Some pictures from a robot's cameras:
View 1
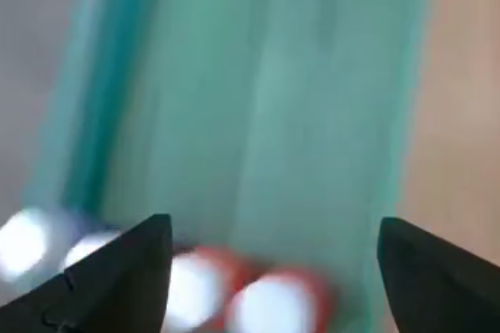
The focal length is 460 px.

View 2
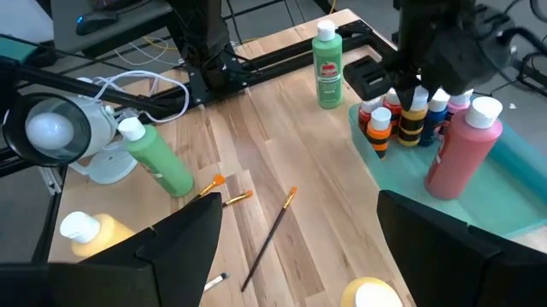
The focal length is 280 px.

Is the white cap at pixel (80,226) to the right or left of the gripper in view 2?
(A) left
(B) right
(A)
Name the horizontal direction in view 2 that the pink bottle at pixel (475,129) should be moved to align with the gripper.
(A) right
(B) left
(B)
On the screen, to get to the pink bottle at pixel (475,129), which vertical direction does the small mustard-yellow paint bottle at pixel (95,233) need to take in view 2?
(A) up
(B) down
(A)
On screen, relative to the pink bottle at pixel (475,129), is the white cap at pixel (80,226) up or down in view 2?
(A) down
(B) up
(A)
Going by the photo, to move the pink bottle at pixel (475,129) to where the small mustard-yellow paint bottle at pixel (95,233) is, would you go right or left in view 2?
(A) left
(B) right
(A)
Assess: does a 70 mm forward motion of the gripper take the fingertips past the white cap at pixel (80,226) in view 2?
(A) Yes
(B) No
(B)
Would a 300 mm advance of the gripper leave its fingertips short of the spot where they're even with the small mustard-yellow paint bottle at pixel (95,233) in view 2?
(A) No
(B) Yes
(A)
